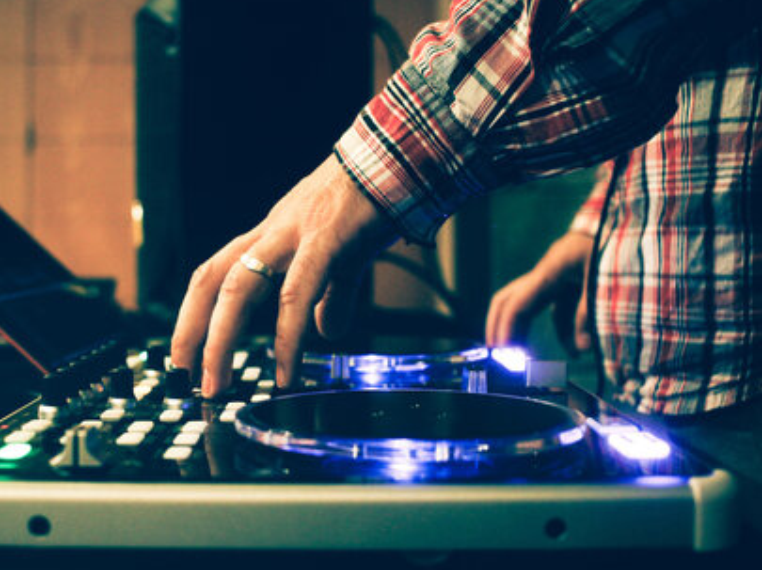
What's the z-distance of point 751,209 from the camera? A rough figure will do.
0.58 m
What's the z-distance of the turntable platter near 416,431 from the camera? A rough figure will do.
0.35 m
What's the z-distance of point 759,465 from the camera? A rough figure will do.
0.57 m
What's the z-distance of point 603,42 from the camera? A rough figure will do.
0.37 m
